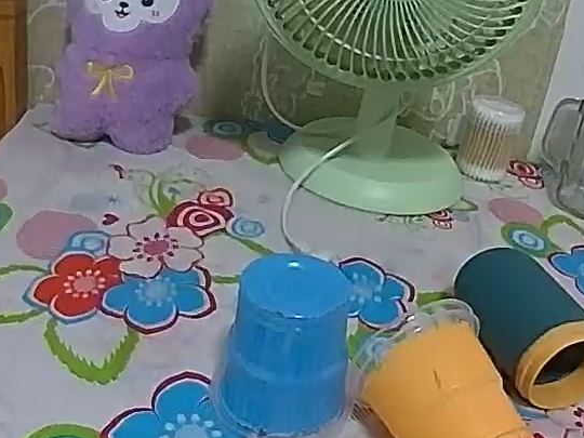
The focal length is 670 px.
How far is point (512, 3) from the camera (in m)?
0.449
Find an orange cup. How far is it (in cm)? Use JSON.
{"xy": [436, 390], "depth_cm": 30.5}
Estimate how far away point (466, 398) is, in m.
0.303
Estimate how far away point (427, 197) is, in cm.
58.5
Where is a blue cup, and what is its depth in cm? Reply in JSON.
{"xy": [286, 356], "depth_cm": 30.7}
